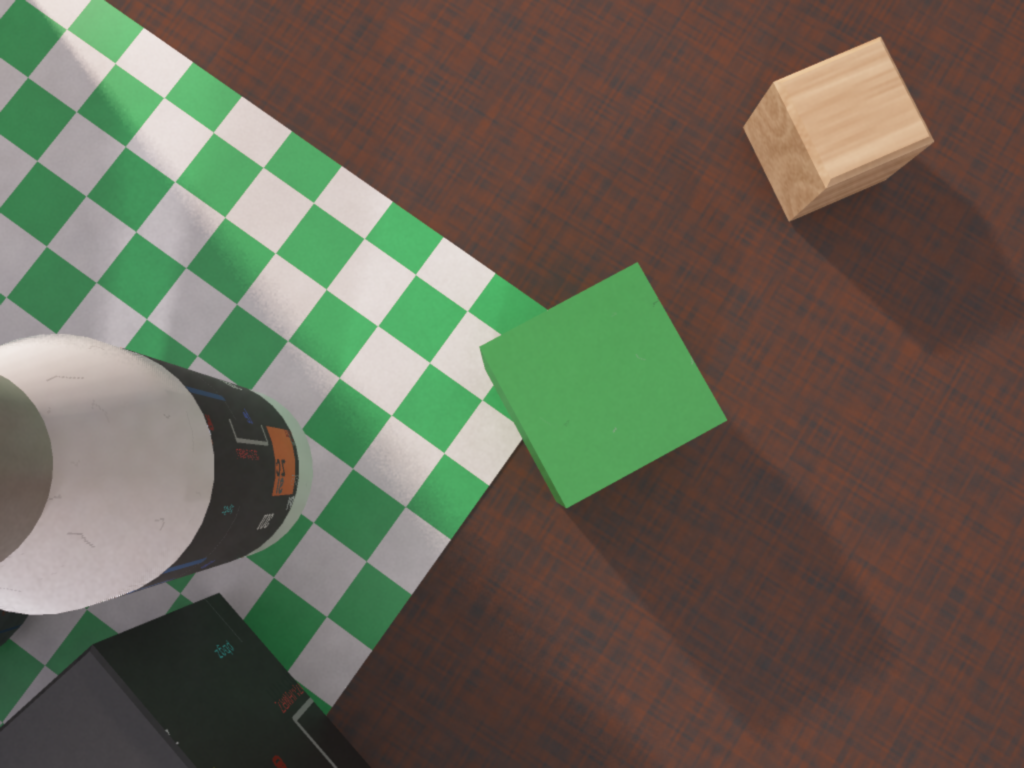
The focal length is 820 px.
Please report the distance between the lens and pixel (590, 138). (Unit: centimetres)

23.5 centimetres

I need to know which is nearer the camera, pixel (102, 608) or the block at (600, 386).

the block at (600, 386)

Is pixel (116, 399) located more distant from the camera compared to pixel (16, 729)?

no

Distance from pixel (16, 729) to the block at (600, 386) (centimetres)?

13.2 centimetres

